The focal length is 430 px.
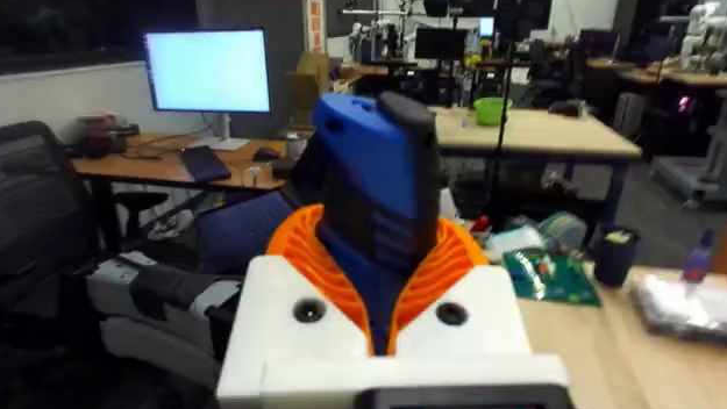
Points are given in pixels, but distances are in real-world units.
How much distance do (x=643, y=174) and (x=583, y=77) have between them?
2.247m

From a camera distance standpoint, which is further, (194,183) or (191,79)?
(191,79)

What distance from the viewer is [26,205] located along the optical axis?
60.57 inches

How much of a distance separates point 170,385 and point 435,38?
4356mm

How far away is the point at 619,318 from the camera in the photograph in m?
0.719

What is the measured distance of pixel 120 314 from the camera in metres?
0.494

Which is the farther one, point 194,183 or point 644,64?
point 644,64

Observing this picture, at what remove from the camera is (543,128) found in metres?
2.421

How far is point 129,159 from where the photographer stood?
72.70 inches

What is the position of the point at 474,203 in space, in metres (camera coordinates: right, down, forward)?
(0.676, -0.004, 2.599)

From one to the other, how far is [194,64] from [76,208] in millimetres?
775

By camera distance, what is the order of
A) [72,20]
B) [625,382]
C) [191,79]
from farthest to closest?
[72,20] → [191,79] → [625,382]

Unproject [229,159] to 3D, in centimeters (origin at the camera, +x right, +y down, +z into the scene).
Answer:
(-57.4, -19.3, 182.8)

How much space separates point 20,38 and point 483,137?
7.416 ft

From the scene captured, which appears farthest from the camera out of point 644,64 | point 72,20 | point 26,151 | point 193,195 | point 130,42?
point 644,64

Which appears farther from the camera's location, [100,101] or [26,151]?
[100,101]

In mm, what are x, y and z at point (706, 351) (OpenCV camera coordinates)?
(524, 225, 647)

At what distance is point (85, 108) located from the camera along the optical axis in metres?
2.225

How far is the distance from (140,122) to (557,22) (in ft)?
19.960

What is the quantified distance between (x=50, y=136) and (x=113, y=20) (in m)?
1.088

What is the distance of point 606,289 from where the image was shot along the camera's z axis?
793mm

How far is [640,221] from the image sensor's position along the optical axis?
2.990 metres

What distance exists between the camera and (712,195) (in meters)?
3.206
